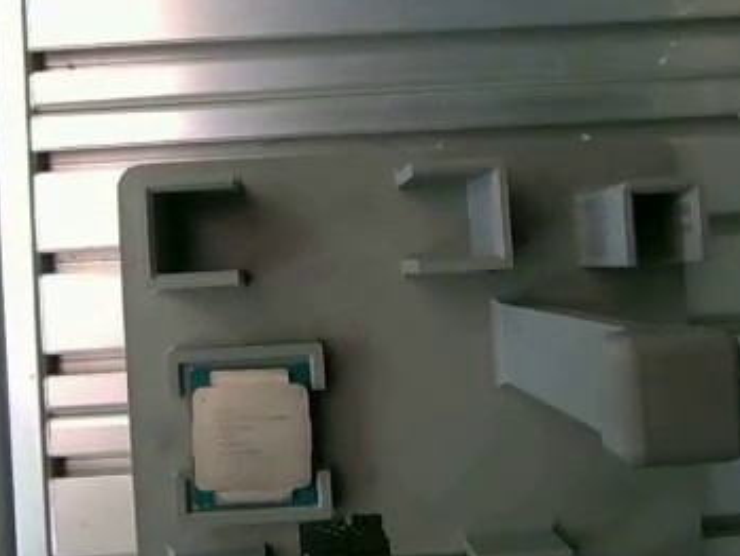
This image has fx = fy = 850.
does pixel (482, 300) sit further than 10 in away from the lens Yes
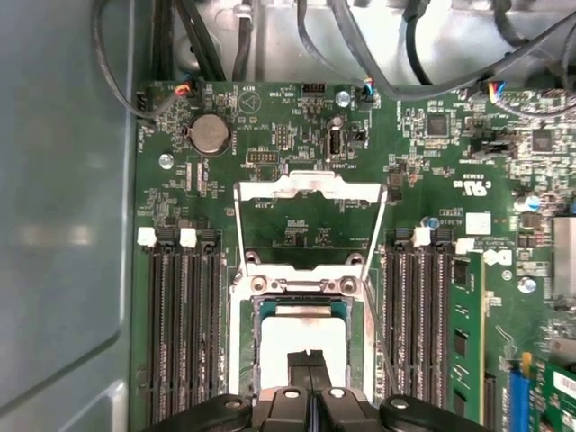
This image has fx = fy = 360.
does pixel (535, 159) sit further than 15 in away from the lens No
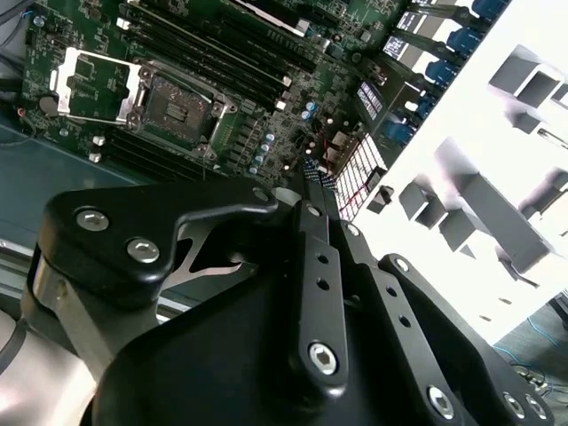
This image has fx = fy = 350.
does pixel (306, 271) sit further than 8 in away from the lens No
